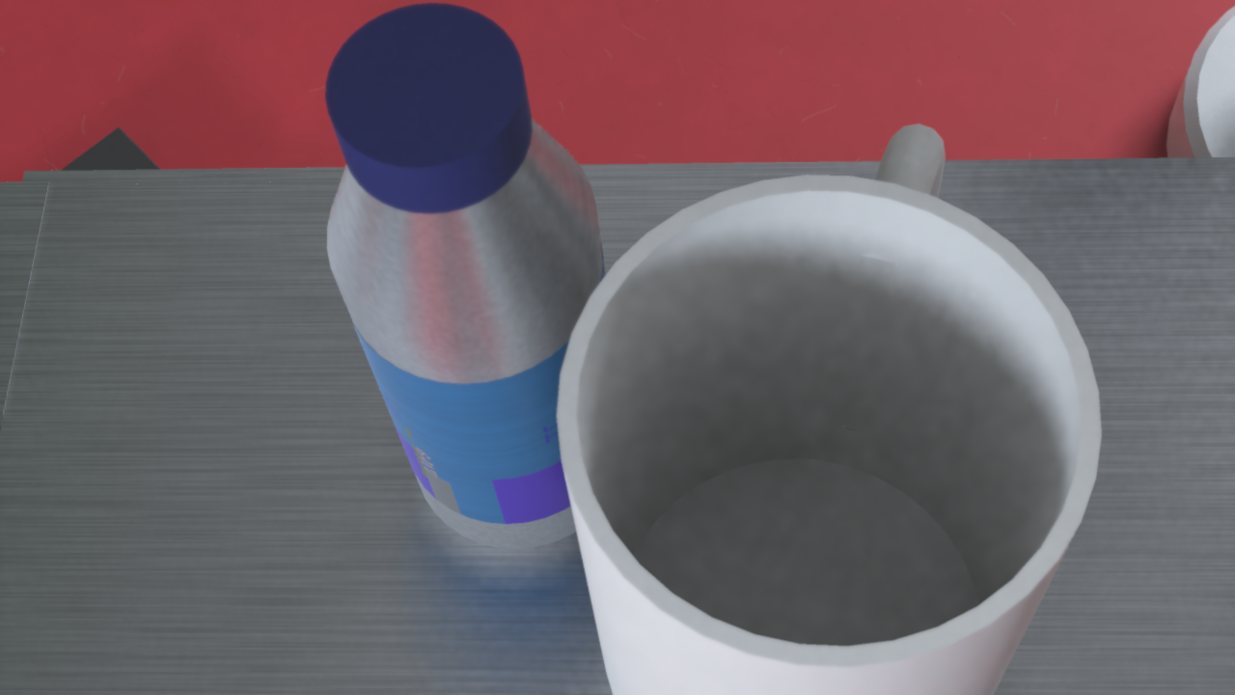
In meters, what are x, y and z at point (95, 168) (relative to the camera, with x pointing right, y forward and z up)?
(-0.189, 0.628, 0.065)

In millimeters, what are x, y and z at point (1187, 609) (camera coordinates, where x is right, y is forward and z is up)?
(117, 359, -54)

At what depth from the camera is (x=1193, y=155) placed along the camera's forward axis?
24.77 inches

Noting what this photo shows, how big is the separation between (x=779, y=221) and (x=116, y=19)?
0.51 metres

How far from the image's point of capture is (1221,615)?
0.36 metres

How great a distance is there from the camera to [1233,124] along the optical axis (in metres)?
0.63

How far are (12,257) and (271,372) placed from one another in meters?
0.07

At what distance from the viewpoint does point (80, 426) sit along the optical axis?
392 mm

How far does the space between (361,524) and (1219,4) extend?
0.47m

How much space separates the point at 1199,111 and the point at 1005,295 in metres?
0.39

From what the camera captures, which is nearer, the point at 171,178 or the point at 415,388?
the point at 415,388

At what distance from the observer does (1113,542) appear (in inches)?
14.43

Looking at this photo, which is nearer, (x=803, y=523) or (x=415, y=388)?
(x=415, y=388)

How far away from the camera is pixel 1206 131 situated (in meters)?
0.63

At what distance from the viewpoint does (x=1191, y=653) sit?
0.35 m

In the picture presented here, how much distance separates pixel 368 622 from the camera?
1.206 ft

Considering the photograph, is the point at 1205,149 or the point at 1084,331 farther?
the point at 1205,149

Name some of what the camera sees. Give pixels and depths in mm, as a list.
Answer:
- bottle (461, 263): 276 mm
